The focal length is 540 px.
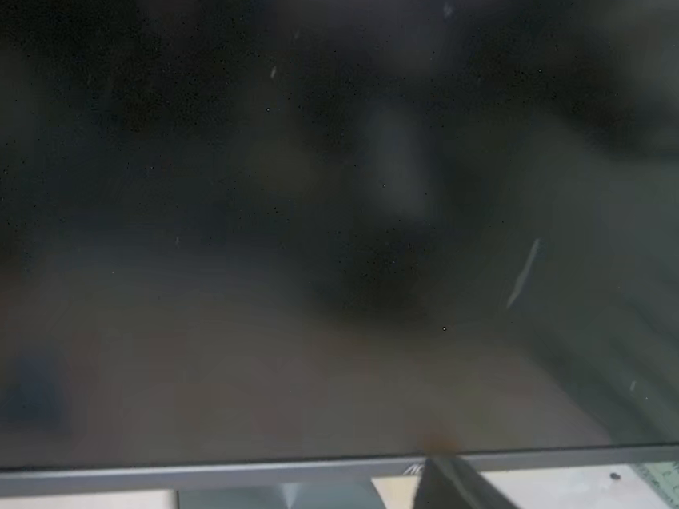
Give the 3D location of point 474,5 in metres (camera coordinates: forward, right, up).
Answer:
(0.195, 0.042, 0.079)

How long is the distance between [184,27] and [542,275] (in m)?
0.219

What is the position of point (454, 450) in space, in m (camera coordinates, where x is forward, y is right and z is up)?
(0.378, 0.060, -0.108)

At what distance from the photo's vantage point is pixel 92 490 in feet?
0.818

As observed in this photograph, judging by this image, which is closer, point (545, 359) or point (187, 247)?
point (187, 247)

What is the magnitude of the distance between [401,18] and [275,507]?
424 mm

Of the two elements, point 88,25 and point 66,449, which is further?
point 66,449

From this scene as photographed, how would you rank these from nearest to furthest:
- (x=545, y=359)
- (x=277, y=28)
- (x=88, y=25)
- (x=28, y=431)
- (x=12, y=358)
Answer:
(x=88, y=25) < (x=277, y=28) < (x=12, y=358) < (x=28, y=431) < (x=545, y=359)

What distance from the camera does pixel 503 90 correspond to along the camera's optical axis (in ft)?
0.735

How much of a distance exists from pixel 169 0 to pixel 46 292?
0.351 ft

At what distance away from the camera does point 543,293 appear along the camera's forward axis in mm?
317

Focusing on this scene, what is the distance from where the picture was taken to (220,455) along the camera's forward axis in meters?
0.280

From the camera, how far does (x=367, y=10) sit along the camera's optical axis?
0.176 meters

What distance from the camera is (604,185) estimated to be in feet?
0.938

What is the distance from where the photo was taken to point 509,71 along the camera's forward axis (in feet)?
0.721

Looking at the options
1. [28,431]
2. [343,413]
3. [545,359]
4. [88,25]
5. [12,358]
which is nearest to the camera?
[88,25]

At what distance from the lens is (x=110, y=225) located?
0.175m

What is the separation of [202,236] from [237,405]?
98 mm

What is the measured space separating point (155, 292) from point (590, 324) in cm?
24.8

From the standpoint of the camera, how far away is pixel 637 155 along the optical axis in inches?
11.11

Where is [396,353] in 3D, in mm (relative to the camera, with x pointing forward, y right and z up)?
(293, 23, -44)

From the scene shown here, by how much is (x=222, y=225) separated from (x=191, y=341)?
0.182 feet

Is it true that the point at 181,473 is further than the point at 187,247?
Yes
